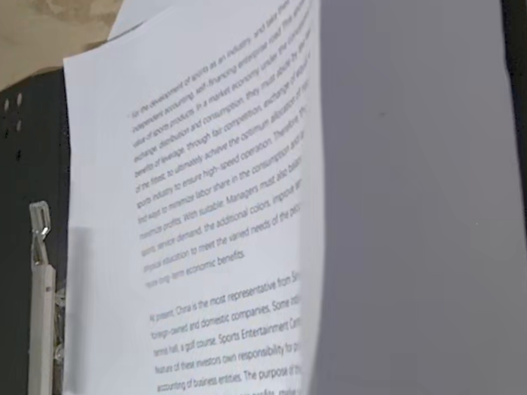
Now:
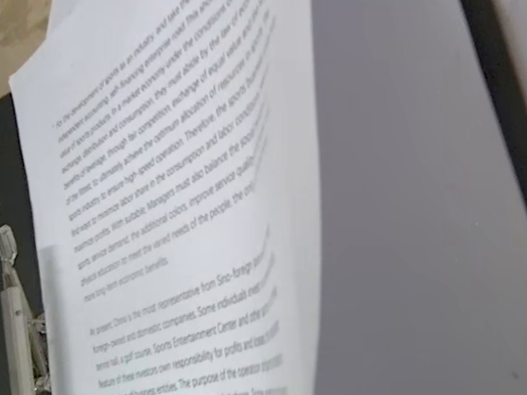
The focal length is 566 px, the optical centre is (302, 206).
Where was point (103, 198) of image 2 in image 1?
[150, 207]
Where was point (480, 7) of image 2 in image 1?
out of view
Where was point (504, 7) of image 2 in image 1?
out of view
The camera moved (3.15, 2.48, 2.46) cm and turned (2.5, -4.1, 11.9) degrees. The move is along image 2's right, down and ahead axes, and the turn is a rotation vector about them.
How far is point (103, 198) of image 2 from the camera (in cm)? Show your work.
Match in image 1: (150, 207)
Lens distortion: small
With the camera's turn undone = (150, 207) rotated by (-2.5, 4.1, -11.9) degrees = (198, 258)
Disparity in x = 198 - 103 = 95 px
Pixels from centre = 198 - 302 = -104 px
Depth = (focal length · move right - pixels from centre · move ahead) / disparity = (566 · 3.15 - (-104) · 2.46) / 95 = (1782.9 - (-255.84)) / 95 = 2038.74 / 95 = 21.5 cm
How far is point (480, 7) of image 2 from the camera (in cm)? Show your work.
Match in image 1: out of view, so can't triangulate
Depth ≈ 11.8 cm
